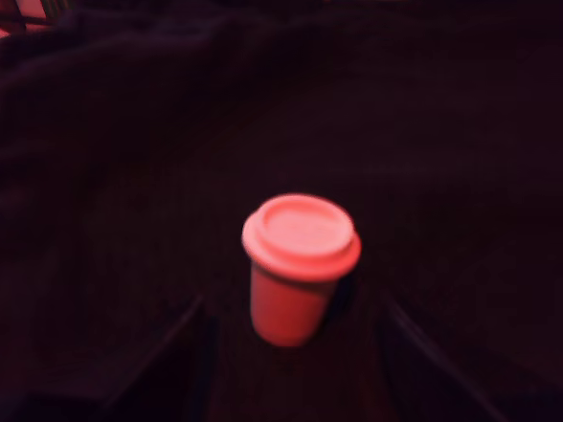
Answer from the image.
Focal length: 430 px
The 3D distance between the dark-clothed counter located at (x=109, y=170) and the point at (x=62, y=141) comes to 2.3 cm.
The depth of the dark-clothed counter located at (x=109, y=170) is 19.5 cm.
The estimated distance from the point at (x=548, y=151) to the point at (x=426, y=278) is 11.0 cm.
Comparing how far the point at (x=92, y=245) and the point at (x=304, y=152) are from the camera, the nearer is the point at (x=92, y=245).
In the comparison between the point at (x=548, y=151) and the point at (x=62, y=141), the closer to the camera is the point at (x=62, y=141).
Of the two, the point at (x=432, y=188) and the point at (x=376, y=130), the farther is the point at (x=376, y=130).
